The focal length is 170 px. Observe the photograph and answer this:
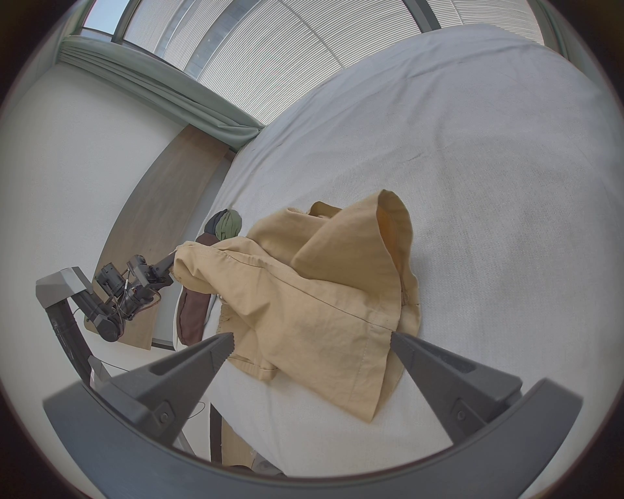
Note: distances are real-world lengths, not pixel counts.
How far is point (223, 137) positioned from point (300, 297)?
1.37 metres

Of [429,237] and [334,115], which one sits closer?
[429,237]

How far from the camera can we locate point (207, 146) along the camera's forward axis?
1.04 meters

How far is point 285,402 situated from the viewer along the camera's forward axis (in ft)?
0.57

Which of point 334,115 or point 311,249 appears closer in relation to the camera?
point 311,249

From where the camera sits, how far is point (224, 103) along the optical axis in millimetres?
834

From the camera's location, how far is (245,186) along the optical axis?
60.8 centimetres

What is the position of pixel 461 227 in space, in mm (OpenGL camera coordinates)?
(144, 21, -127)

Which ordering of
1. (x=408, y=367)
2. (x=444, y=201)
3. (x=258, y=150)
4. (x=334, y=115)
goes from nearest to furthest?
(x=408, y=367), (x=444, y=201), (x=334, y=115), (x=258, y=150)

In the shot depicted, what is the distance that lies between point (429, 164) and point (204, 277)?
36.6 centimetres

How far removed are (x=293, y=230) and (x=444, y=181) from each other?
187 mm

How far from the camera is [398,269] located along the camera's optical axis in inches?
5.37

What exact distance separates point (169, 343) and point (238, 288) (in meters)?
0.91

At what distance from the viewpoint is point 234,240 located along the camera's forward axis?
0.960 feet

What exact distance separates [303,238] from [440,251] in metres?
0.15

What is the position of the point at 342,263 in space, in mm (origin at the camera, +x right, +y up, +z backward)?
(27, -12, -146)

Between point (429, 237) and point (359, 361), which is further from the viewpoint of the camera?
point (429, 237)

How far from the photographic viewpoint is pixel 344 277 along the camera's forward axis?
153mm

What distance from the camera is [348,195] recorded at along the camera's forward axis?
0.24m

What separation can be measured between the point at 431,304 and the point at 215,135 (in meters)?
1.49

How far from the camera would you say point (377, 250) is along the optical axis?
124 mm

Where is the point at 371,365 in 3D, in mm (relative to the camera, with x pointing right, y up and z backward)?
(49, -95, -116)

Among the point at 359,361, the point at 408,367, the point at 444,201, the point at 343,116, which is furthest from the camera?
the point at 343,116
